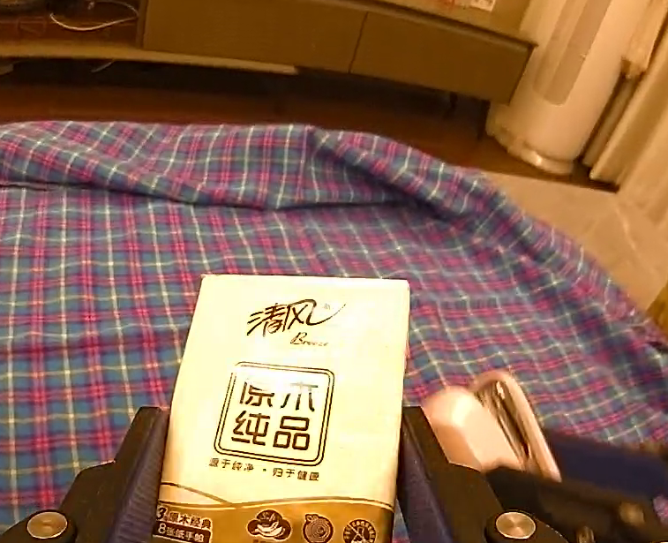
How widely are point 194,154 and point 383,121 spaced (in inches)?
52.14

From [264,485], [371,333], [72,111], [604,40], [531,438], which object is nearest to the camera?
[264,485]

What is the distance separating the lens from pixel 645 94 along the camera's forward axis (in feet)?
5.302

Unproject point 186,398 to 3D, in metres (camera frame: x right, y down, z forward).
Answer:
(-0.033, 0.029, 0.118)

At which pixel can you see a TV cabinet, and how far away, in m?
[142,3], 1.161 m

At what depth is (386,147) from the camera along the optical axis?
431 mm

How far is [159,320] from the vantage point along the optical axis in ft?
0.953

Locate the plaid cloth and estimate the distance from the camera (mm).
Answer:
(125,259), 315 mm

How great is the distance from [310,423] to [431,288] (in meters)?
0.277

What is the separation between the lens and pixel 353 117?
1607 mm

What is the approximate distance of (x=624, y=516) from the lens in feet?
0.360

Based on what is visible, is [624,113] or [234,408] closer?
[234,408]

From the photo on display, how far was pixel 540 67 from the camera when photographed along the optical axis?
1.616 metres

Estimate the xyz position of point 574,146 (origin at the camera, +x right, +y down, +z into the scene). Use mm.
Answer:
(864, -443, 1781)

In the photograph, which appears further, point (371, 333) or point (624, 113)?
point (624, 113)

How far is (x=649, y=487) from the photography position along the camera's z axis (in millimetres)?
147

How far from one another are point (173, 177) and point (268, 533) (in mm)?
311

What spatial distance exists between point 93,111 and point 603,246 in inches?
48.69

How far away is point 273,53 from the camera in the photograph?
1.342 metres
